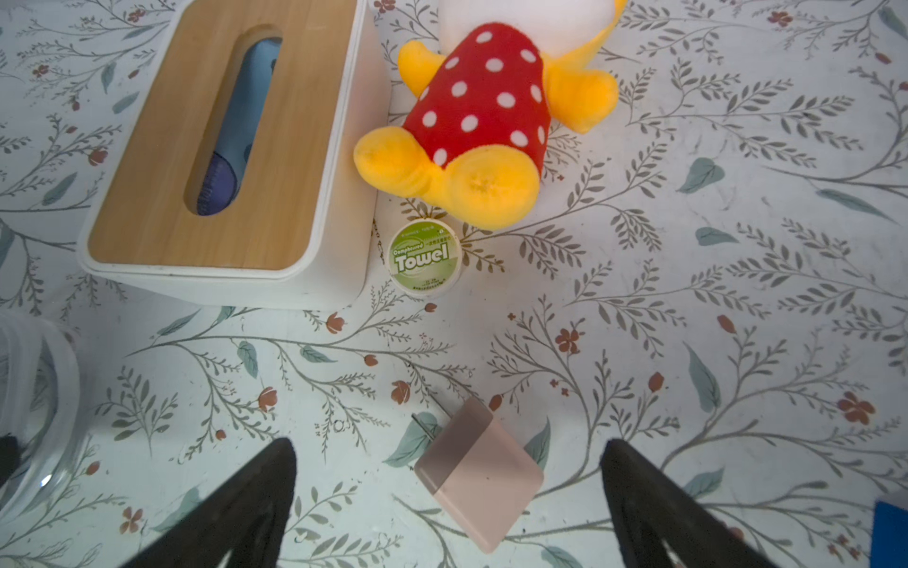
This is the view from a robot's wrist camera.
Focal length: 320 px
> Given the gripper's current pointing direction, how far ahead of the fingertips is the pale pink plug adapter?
2.7 cm
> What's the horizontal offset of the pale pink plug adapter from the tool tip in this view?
right: 1.3 cm
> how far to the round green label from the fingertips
11.4 cm
